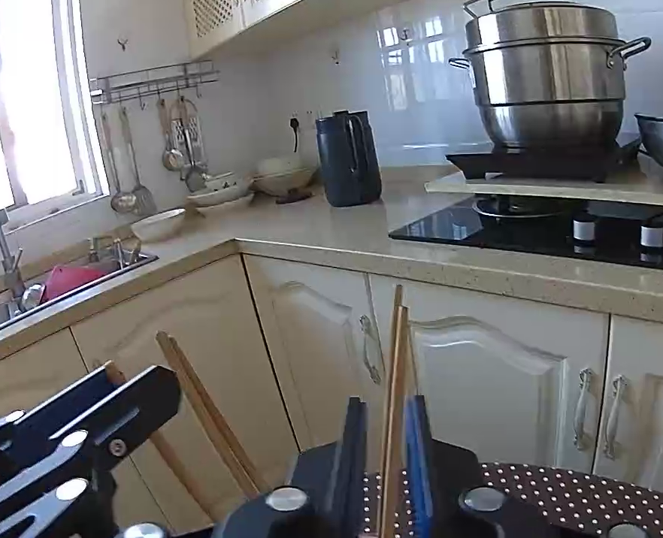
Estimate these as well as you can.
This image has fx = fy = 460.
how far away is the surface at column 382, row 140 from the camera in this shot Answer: 1.44 meters
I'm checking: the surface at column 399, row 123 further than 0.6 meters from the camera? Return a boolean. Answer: true
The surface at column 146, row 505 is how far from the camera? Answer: 0.95 meters
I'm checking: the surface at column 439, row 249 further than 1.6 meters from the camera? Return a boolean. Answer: false
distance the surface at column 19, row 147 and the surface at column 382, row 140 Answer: 1.21 meters
